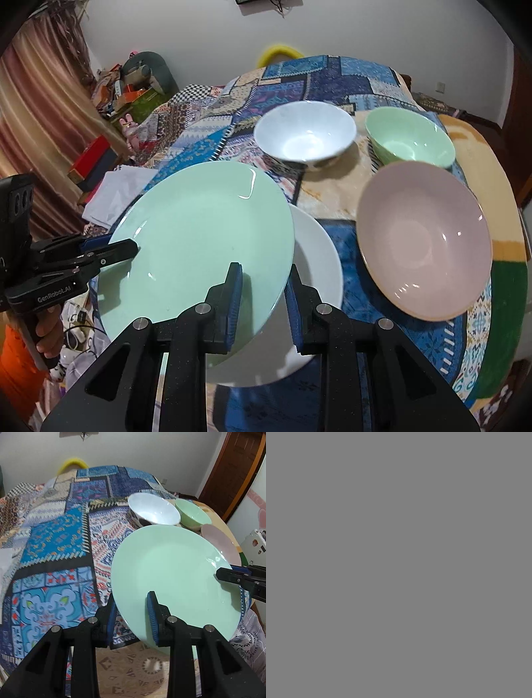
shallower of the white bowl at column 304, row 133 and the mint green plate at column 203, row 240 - The mint green plate.
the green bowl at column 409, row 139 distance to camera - 24.6 cm.
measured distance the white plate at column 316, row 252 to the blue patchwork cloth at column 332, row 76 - 60.4 cm.
